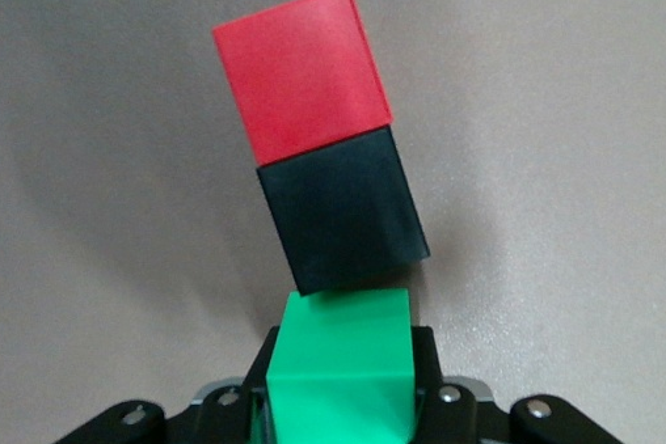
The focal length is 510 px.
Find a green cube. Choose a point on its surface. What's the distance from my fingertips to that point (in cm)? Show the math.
Where the fingertips would meet: pixel (351, 353), depth ≈ 16.4 cm
Green cube: pixel (342, 363), depth ≈ 12.1 cm
Forward = object depth − fingertip depth = 12.1 − 16.4 = -4.3 cm
Right of the fingertips ≈ 0.1 cm
Down from the fingertips ≈ -1.3 cm
Straight-line distance = √(forward² + right² + down²) = √((-4.3)² + 0.1² + (-1.3)²) = 4.5 cm
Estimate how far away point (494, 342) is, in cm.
16.4
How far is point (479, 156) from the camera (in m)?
0.16
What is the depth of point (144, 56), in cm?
15.3
